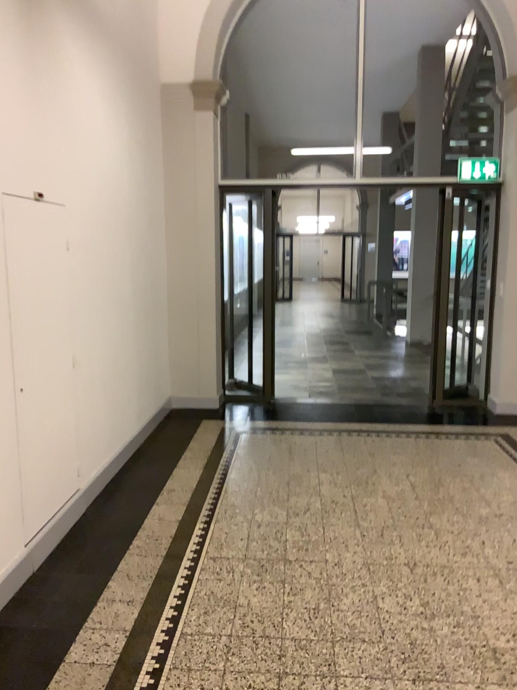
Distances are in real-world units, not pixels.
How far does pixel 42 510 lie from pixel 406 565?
5.88 feet

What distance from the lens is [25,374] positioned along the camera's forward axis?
2.74m

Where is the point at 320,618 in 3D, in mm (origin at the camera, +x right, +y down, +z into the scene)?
(249, 1108, 2412)

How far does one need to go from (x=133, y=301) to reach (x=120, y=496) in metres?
1.62

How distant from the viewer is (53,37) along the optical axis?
3.04 meters

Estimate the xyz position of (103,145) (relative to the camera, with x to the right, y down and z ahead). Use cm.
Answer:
(-101, -129, 386)

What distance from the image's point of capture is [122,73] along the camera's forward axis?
4288 mm

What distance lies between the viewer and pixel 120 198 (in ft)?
13.9

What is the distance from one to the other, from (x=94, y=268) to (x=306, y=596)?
226 cm

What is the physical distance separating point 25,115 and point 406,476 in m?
3.02

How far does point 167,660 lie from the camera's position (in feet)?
7.15

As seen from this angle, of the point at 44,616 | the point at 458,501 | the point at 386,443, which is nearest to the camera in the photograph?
the point at 44,616

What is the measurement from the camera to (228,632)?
2326 millimetres

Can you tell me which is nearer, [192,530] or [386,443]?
[192,530]

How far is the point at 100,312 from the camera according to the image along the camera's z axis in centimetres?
376

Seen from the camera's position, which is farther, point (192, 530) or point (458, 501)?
point (458, 501)

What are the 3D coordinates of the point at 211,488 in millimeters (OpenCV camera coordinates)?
(-292, 890, 3706)

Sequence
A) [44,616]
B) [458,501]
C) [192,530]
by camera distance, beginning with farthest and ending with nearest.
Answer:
[458,501] → [192,530] → [44,616]

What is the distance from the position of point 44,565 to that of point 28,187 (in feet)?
5.83

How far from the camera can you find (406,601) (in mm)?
2513

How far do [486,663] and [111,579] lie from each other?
158 centimetres

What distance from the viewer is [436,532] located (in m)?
3.11
